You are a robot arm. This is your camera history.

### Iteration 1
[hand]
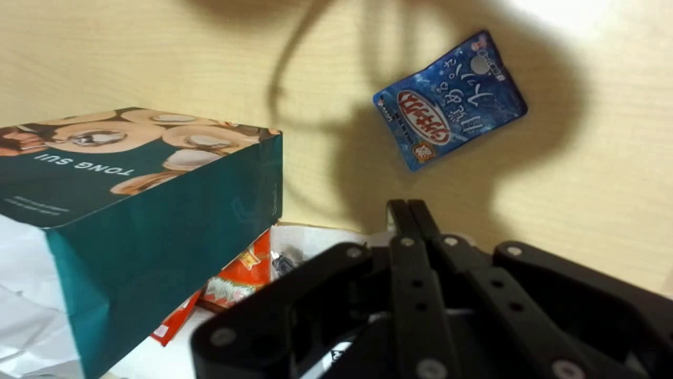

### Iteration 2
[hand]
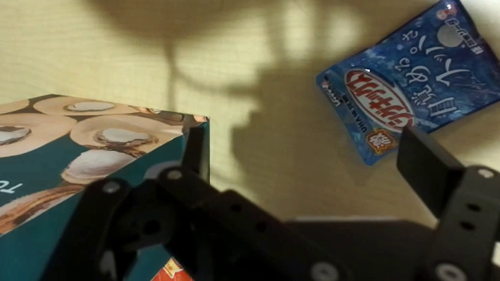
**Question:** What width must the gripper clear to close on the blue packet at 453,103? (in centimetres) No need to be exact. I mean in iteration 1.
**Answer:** About 8 cm.

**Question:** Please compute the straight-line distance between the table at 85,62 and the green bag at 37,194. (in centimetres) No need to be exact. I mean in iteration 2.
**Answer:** About 23 cm.

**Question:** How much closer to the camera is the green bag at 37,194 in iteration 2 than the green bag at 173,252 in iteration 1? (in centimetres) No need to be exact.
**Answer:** 9 cm.

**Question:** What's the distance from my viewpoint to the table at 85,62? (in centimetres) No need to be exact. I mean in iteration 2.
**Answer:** About 40 cm.

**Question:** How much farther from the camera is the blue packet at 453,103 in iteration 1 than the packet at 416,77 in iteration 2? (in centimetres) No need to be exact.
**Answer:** 9 cm.

